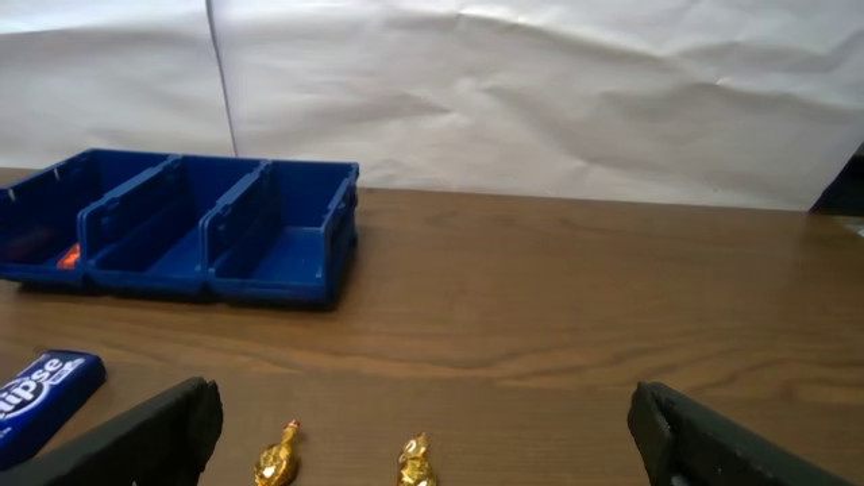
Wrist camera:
left/right distance from the fingertips to the blue candy bar 23.2 cm to the left.
Moving forward 28 cm along where it's aimed, does the hand stay short of the blue candy bar? Yes or no? No.
